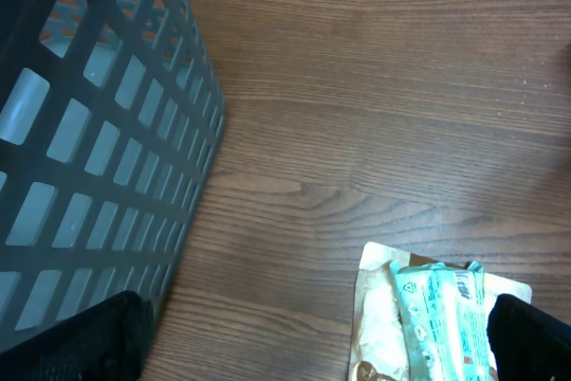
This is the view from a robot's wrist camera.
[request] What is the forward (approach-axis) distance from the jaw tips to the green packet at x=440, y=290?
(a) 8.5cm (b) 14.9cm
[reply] b
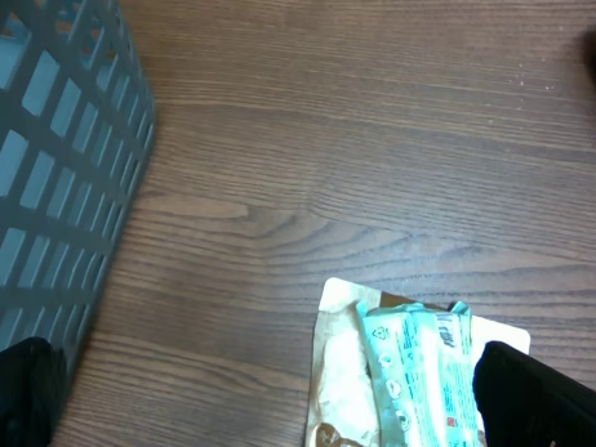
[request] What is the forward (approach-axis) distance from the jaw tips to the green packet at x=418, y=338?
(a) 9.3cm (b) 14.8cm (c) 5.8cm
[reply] b
